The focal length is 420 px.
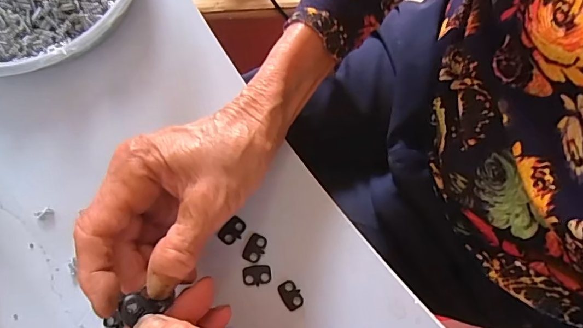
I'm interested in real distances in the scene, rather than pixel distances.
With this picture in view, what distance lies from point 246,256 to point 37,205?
142 mm

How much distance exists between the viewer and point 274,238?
281mm

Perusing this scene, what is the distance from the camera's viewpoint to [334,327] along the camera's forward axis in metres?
0.271

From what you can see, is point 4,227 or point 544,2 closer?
point 544,2

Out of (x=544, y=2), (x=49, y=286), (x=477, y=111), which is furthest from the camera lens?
(x=477, y=111)

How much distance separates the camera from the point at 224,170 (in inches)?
8.71

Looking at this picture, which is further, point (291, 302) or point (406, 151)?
point (406, 151)

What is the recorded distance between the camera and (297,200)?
0.940 feet

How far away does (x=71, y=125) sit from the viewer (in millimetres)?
290

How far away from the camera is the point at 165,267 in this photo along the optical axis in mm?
215

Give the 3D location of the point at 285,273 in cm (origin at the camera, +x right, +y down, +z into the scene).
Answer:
(-0.4, 7.1, 27.7)

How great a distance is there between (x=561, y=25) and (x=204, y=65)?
0.223 meters

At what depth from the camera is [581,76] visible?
0.229 meters

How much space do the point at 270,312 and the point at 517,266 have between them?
205 millimetres

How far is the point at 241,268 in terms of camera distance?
277mm

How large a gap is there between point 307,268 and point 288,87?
11.7cm

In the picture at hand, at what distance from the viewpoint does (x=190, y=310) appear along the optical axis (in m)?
0.229

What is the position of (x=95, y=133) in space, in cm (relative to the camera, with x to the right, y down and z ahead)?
(-13.5, -2.1, 29.2)

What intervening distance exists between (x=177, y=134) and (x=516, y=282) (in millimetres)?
289

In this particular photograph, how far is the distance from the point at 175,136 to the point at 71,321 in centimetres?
14.5

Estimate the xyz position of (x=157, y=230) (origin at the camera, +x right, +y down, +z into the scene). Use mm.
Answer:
(-80, 40, 254)

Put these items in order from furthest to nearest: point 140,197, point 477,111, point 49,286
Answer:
point 477,111 > point 49,286 > point 140,197
